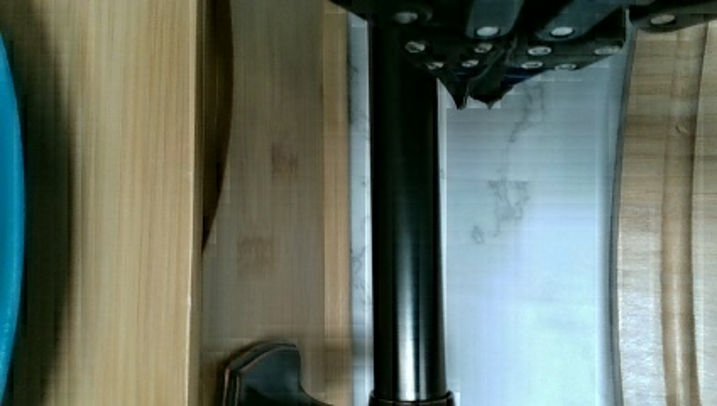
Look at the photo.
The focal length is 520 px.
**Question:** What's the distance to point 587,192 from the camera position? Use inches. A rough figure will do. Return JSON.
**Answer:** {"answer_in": 8}

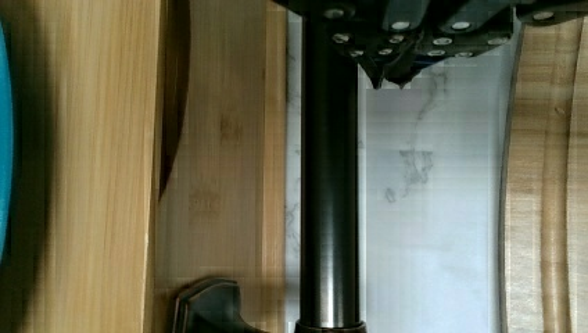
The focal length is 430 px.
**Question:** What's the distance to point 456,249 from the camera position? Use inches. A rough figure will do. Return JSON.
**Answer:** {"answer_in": 8}

